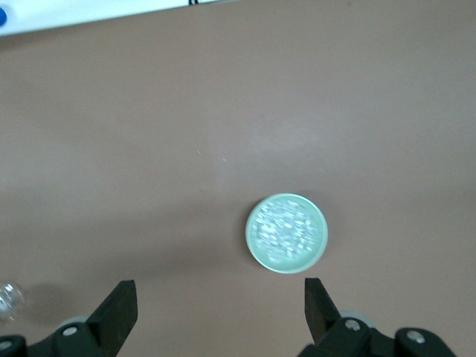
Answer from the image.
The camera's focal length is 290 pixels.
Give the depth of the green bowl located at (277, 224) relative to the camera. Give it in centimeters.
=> 51.1
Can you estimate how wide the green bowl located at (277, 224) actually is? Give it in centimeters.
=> 14.0
